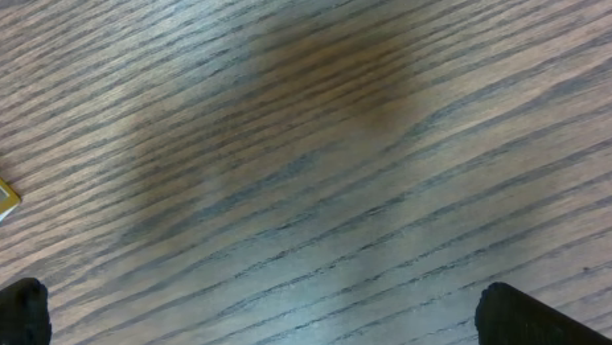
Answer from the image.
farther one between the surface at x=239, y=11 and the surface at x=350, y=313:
the surface at x=350, y=313
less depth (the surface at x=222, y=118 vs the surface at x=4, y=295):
the surface at x=4, y=295
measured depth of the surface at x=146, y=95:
0.134 m
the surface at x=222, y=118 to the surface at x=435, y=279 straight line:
0.092 m
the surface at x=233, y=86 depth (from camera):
0.133 m
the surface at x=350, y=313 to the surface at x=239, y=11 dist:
0.111 m
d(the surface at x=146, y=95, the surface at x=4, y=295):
0.074 m
